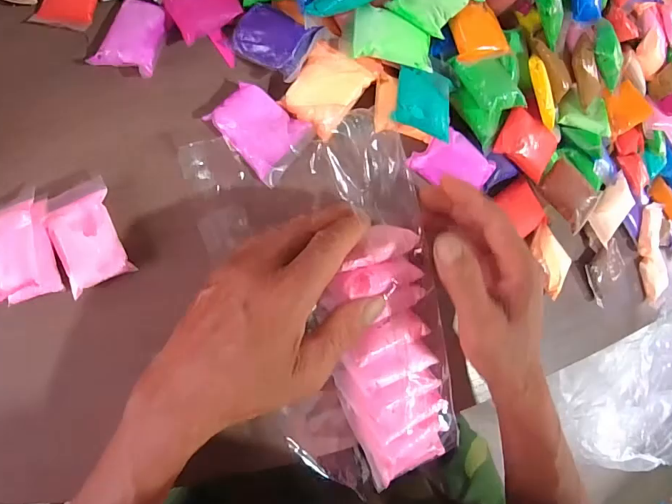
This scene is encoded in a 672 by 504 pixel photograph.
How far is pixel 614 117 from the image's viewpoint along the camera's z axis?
368 mm

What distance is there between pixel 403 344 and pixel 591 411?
39.1 cm

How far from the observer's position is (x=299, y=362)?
236 millimetres

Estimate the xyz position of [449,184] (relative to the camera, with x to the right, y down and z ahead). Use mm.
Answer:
(79, -47, 295)

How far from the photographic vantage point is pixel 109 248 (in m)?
0.268

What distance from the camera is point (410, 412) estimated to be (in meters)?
0.313

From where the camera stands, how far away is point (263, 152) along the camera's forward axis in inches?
11.94

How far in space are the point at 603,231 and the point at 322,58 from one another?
32.5 centimetres

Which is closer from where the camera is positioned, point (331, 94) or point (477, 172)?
point (331, 94)

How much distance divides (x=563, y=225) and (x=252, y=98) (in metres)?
0.325

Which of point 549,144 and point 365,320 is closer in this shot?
point 365,320

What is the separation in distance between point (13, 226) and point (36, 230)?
2.1 centimetres

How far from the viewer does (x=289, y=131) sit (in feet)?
1.005

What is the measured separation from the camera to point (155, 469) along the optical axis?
0.713 ft

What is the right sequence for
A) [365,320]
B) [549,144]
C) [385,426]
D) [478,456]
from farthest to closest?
[478,456], [549,144], [385,426], [365,320]

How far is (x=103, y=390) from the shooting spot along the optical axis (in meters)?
0.276

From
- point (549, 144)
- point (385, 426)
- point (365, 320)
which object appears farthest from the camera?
point (549, 144)

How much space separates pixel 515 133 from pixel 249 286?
25.9 centimetres

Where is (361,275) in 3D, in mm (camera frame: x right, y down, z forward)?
(17, 16, 296)

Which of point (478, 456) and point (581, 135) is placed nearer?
point (581, 135)

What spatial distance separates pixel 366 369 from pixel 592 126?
0.311 m

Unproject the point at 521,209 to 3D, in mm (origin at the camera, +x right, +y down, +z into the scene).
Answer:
(166, -39, 365)

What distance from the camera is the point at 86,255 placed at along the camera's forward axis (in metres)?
0.259
